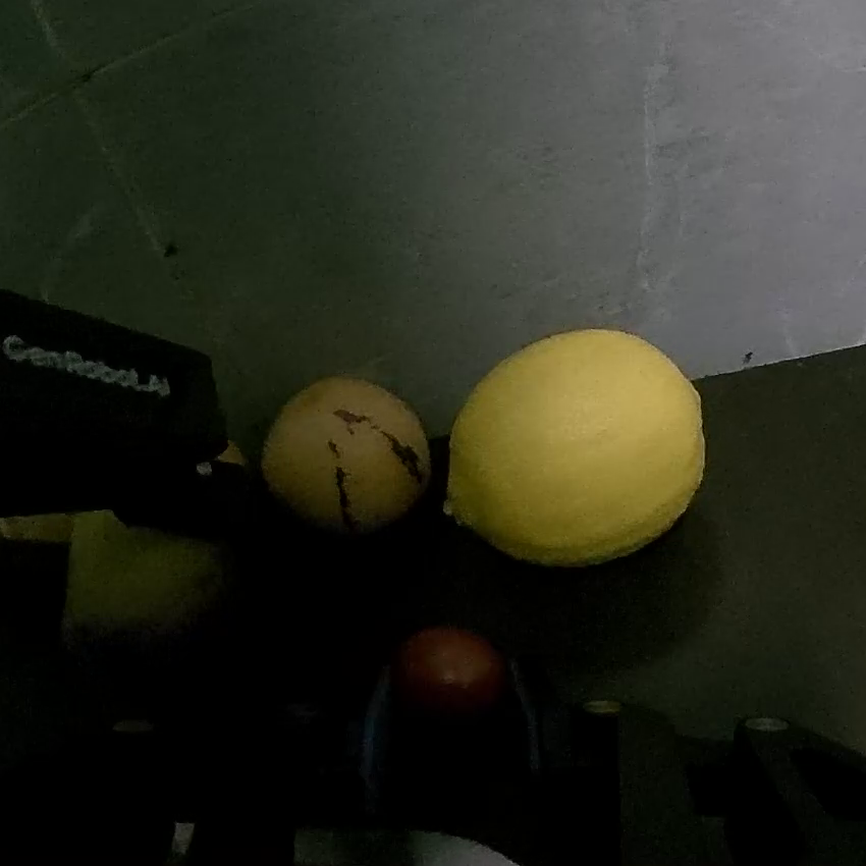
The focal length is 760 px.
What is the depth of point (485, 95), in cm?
16.3
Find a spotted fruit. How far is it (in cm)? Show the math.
Location: (346, 453)
Edge pixels: (274, 421), (425, 491)
Apparent span = sqrt((425 - 274)**2 + (491 - 421)**2) = 166 px
Real span ~ 4.6 cm
Distance from the camera = focal length * real span / apparent span = 760 * 4.6 / 166 = 21.1 cm
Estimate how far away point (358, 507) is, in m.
0.202
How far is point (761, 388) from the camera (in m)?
0.209
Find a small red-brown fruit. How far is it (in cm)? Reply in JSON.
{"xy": [448, 665], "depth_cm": 13.0}
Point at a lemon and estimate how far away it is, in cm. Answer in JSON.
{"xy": [579, 446], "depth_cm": 16.3}
